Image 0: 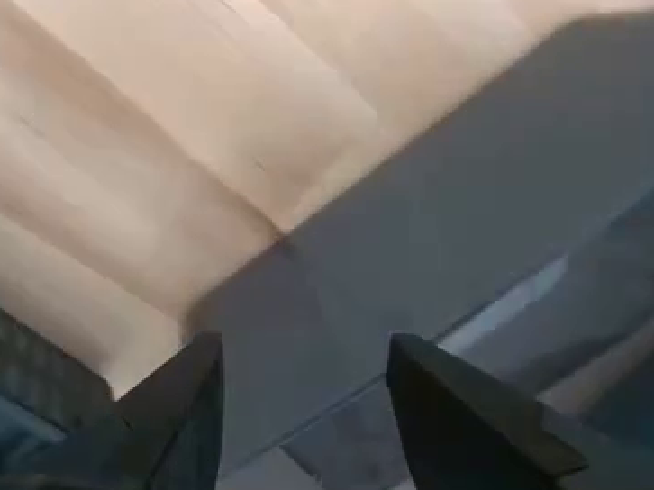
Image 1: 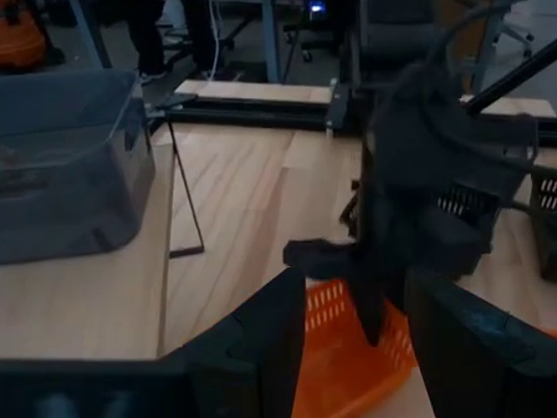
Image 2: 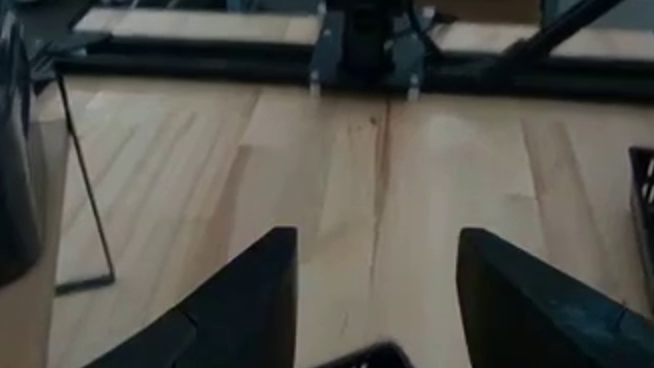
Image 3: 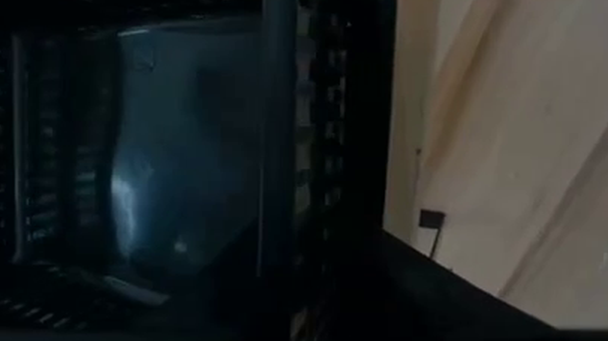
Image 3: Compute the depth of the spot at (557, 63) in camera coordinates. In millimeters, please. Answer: 282
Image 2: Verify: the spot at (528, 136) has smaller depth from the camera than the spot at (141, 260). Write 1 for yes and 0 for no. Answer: 0
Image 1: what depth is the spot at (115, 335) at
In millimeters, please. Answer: 257
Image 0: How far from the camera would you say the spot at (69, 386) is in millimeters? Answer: 163
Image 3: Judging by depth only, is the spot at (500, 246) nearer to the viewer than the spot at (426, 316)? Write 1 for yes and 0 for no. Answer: 0
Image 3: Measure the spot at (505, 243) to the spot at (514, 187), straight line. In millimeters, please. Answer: 36
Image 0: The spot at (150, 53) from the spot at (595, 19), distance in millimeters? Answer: 128
